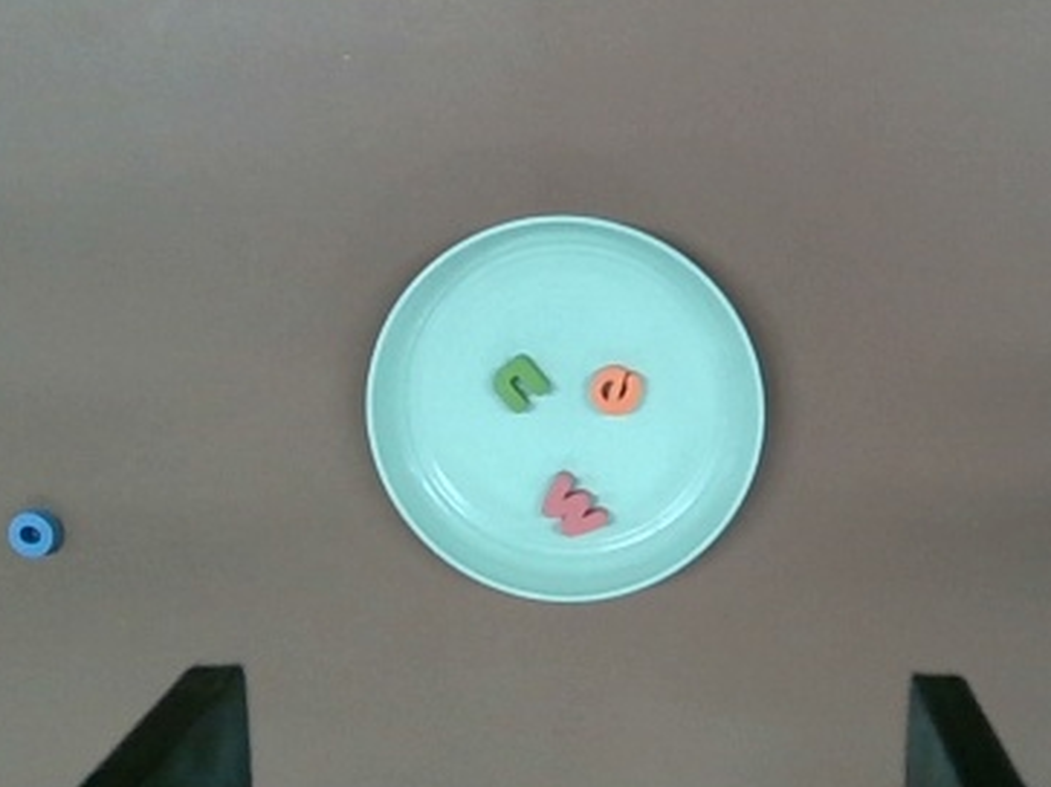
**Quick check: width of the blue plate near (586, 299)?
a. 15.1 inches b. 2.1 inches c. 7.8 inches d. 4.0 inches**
c

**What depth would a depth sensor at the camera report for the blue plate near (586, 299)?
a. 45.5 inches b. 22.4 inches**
b

